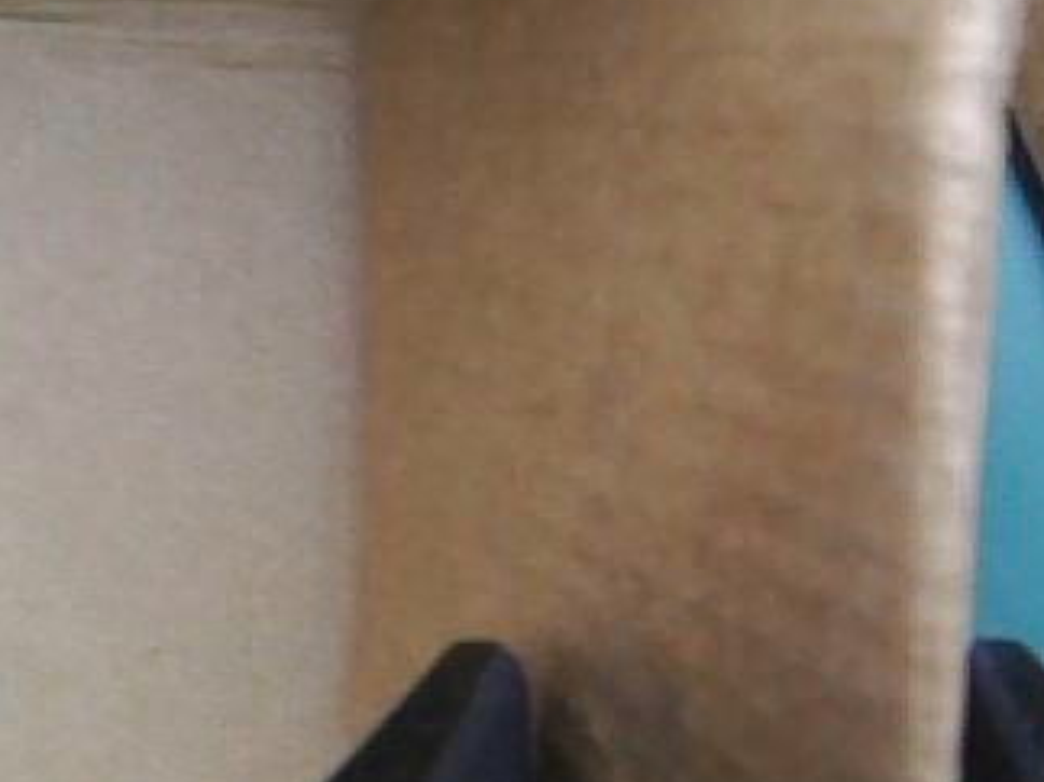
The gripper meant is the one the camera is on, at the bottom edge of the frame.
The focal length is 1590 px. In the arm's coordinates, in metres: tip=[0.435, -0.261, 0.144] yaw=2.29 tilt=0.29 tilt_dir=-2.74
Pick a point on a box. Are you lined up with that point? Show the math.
Box: pixel (124, 415)
Going straight down, the gripper lands at: (732, 758)
Offset right in the picture ~ -0.063 m
Offset up in the picture ~ 0.016 m
Picture right, in the arm's axes = (cos(yaw), sin(yaw)) = (cos(2.29), sin(2.29)) = (-0.659, 0.752)
Picture up, in the arm's axes = (-sin(yaw), cos(yaw)) = (-0.752, -0.659)
Move = offset right * picture right + offset up * picture up = -0.063 * (-0.659, 0.752) + 0.016 * (-0.752, -0.659) = (0.029, -0.058) m
Target = tip + move = (0.435, -0.261) + (0.029, -0.058) = (0.464, -0.319) m
Distance to move = sqrt(0.029**2 + (-0.058)**2) = 0.065 m
Lined up (within 0.02 m)? 0.065 >= 0.02, so no
